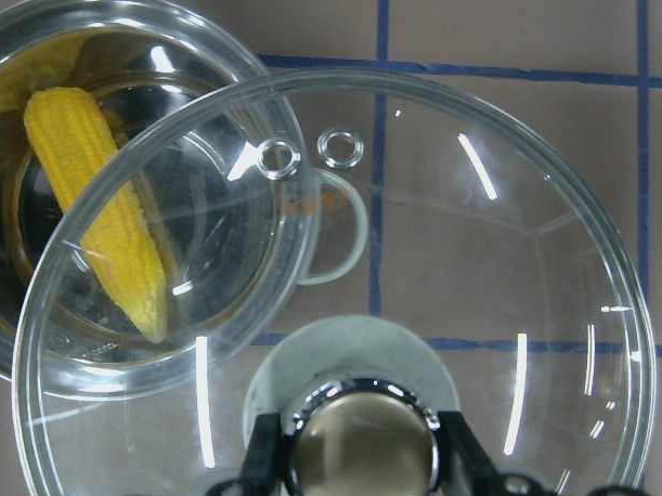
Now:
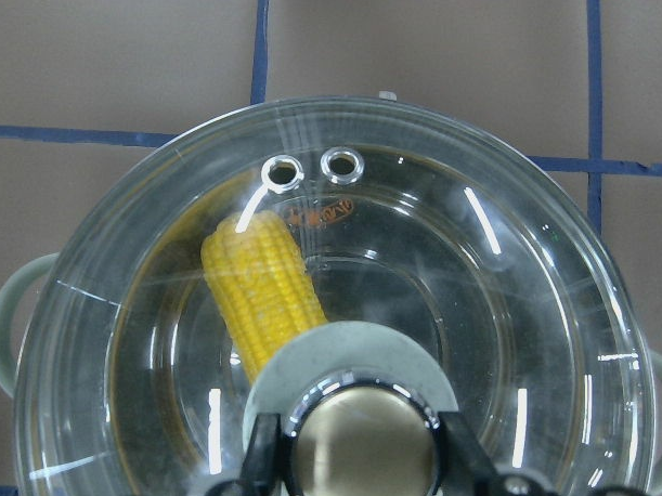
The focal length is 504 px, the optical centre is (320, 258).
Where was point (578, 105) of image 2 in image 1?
[369, 15]
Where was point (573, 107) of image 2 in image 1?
[365, 17]
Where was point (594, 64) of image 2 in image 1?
out of view
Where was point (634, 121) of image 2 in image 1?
[416, 28]
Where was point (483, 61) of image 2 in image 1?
out of view
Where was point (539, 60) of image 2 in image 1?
out of view
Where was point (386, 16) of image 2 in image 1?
out of view
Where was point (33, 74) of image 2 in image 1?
out of view
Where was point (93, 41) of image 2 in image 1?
out of view
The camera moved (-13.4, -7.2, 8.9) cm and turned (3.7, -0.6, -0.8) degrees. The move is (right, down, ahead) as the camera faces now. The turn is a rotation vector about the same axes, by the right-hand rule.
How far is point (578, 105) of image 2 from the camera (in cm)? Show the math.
In image 1: (369, 15)
Lens distortion: small
With the camera's turn undone = (369, 15) rotated by (-3.7, 0.6, 0.8) degrees = (376, 54)
Parallax in x = 376 - 578 = -202 px
Pixels from centre = 376 - 320 = 56 px
Depth = (focal length × move right - pixels from centre × move ahead) / parallax = (504 × (-13.4) - 56 × 8.9) / (-202) = (-6753.6 - 498.4) / (-202) = -7252 / (-202) = 35.9 cm
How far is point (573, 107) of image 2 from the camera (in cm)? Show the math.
In image 1: (365, 17)
Lens distortion: small
With the camera's turn undone = (365, 17) rotated by (-3.7, 0.6, 0.8) degrees = (372, 56)
Parallax in x = 372 - 573 = -201 px
Pixels from centre = 372 - 320 = 52 px
Depth = (focal length × move right - pixels from centre × move ahead) / parallax = (504 × (-13.4) - 52 × 8.9) / (-201) = (-6753.6 - 462.8) / (-201) = -7216.4 / (-201) = 35.9 cm
